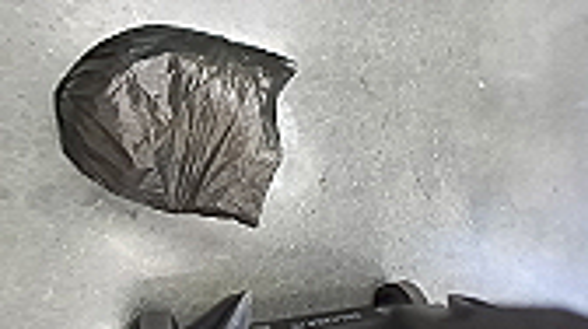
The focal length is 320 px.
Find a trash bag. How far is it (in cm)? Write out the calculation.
Position in the image: (166, 96)
Endpoints: (56, 99), (276, 137)
Apparent size = √((276 - 56)² + (137 - 99)²) = 223 px
Real size ≈ 30.3 cm
Depth = focal length × real size / apparent size = 320 × 30.3 / 223 = 43.5 cm
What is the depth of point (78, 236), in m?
0.559
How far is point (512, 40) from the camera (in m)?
1.172
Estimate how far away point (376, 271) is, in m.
0.872
